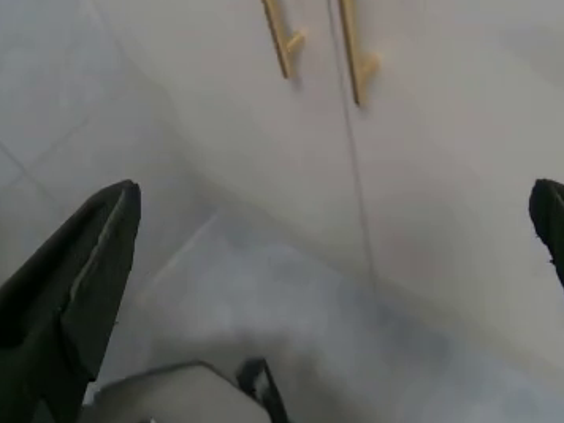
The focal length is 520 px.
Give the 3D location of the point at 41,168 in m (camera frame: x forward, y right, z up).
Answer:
(0.794, -0.362, 0.065)

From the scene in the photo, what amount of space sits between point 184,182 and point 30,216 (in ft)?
1.009

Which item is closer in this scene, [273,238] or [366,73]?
[366,73]

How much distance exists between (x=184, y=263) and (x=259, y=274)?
6.71 inches

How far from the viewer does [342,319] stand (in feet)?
3.162

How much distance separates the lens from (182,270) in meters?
1.102

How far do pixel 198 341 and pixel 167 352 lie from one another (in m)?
0.066

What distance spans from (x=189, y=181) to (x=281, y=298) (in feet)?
0.979

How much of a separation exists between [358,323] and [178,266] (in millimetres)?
404

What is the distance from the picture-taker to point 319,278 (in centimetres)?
102.1

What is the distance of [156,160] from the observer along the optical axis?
96.1 cm

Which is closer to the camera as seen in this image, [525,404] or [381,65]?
[381,65]

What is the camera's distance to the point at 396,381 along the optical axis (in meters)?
0.882

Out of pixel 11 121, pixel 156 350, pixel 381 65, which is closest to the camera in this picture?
pixel 381 65

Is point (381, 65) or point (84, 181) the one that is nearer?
point (381, 65)

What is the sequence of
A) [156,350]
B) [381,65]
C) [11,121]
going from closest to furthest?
[381,65]
[11,121]
[156,350]

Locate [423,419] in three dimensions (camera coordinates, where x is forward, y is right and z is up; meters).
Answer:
(0.838, 0.232, -0.339)

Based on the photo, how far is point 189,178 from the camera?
1.048 m

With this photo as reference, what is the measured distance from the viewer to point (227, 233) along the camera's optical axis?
44.26 inches

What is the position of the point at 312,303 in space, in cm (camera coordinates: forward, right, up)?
(99.5, 6.0, -17.6)

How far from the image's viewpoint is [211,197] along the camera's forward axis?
106.1 centimetres

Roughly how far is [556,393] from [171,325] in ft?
2.277

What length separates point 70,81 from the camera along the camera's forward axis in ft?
2.518
